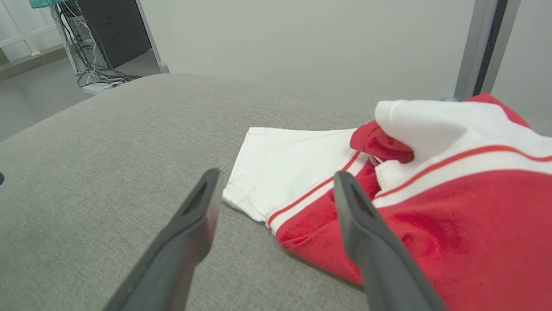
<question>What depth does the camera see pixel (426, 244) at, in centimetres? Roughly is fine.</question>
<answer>About 12 centimeters</answer>
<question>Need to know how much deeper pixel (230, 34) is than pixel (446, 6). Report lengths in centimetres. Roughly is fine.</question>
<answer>About 30 centimeters</answer>
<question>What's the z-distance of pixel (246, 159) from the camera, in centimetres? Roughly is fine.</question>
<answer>About 27 centimeters</answer>
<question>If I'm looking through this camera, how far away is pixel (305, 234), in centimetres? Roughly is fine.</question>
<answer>About 17 centimeters</answer>
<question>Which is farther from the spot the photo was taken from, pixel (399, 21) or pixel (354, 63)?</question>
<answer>Pixel (354, 63)</answer>
